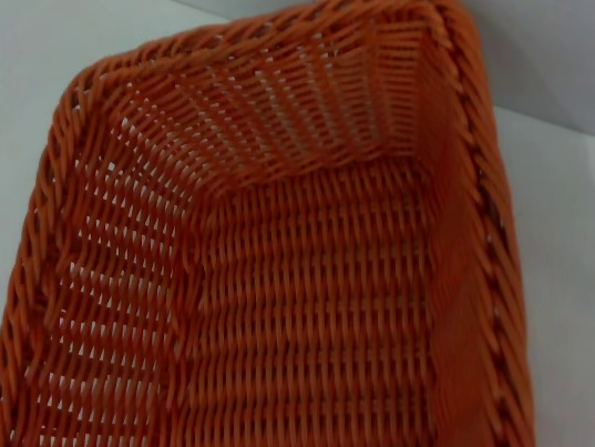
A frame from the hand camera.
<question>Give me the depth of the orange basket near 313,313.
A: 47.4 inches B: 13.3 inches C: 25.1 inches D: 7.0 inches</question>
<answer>B</answer>
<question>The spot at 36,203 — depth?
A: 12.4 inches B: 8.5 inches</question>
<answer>A</answer>
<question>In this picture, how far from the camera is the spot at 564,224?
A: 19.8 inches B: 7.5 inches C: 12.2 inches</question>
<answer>C</answer>
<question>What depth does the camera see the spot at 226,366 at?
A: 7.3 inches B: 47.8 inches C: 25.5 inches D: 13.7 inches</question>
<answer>D</answer>
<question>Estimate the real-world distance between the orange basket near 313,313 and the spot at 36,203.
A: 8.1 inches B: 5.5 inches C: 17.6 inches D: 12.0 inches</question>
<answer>B</answer>
